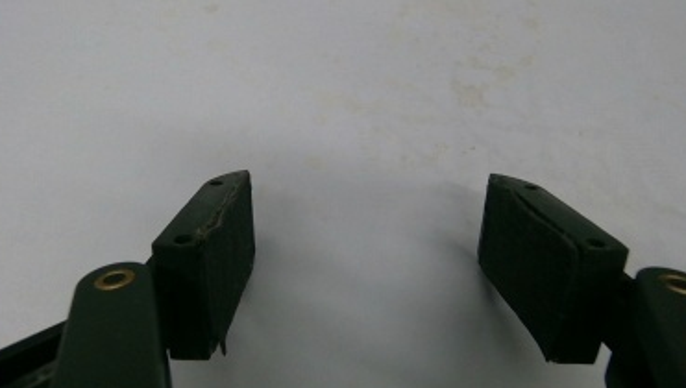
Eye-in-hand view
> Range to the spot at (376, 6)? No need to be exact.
The camera is separated from the spot at (376, 6) by 163 mm.
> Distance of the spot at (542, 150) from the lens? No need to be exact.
From where the picture was taken, the spot at (542, 150) is about 134 mm away.
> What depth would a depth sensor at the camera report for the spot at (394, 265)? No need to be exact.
From the look of it, the spot at (394, 265) is 112 mm from the camera.
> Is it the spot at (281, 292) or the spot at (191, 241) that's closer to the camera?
Looking at the spot at (281, 292) and the spot at (191, 241), the camera sits closer to the spot at (191, 241).
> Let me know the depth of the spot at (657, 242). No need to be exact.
Looking through the camera, the spot at (657, 242) is about 121 mm away.
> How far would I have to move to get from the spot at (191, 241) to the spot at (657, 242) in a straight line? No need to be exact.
The straight-line distance between the spot at (191, 241) and the spot at (657, 242) is 131 mm.
